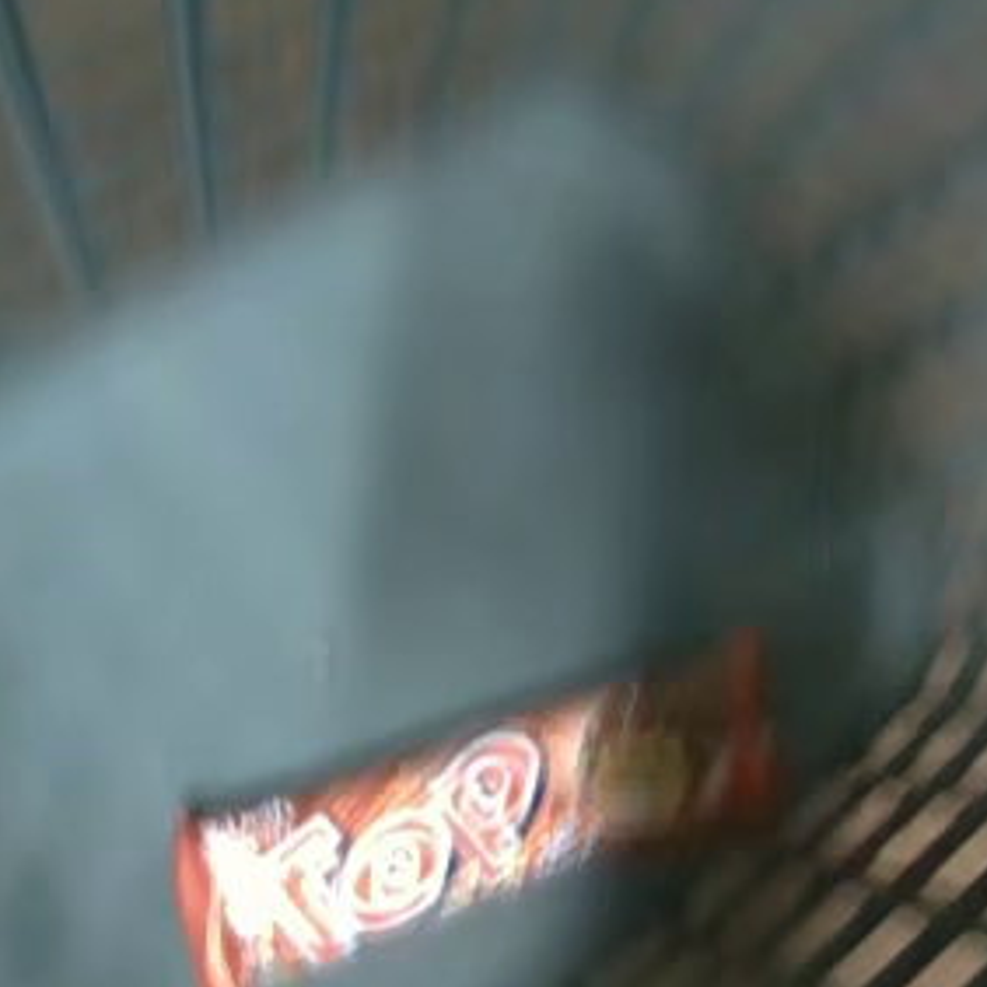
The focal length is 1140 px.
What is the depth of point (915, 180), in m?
0.299
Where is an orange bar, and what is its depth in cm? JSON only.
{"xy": [481, 824], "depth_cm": 31.5}
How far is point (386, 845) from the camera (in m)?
0.306
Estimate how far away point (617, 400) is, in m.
0.357
